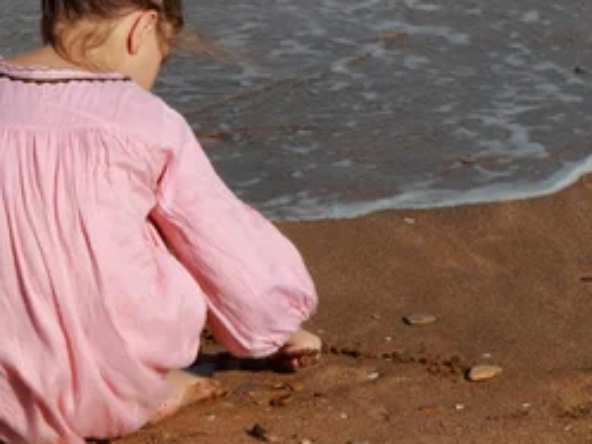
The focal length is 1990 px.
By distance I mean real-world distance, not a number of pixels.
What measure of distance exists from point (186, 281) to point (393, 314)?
2.55 feet

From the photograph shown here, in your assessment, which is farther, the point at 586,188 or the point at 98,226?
the point at 586,188

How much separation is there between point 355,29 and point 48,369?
3259 mm

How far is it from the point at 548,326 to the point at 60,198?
4.39 feet

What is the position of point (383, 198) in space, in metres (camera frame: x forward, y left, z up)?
(5.54, -0.24, 0.07)

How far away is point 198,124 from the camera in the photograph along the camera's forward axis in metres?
6.14

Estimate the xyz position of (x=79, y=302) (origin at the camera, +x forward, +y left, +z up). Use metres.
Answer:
(4.07, 0.44, -0.16)

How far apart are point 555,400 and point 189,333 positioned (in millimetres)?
818

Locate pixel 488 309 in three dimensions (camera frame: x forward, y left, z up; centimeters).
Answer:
(485, -47, -21)

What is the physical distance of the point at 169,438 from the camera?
415 centimetres

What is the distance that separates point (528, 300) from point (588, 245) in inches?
15.7

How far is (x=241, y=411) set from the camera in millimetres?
4289

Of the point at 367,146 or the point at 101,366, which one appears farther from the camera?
the point at 367,146

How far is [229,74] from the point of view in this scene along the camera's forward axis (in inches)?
260

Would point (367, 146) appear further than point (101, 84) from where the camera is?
Yes

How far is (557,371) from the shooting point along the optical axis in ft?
14.8

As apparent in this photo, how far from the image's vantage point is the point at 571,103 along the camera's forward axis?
6339mm

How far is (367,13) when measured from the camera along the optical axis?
23.9ft

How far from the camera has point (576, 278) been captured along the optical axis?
503 cm

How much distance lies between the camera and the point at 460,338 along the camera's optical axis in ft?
15.4

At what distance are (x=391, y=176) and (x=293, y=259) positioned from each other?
4.54ft
